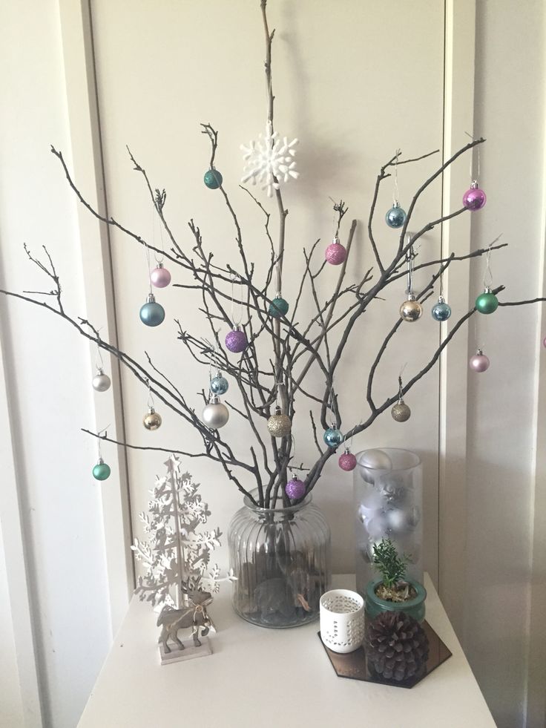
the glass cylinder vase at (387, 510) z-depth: 1.310 metres
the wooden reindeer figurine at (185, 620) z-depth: 1.249 metres
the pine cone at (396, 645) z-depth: 1.161 metres
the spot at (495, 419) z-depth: 1.379 metres
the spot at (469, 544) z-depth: 1.410 metres
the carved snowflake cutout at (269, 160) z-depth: 1.274 metres
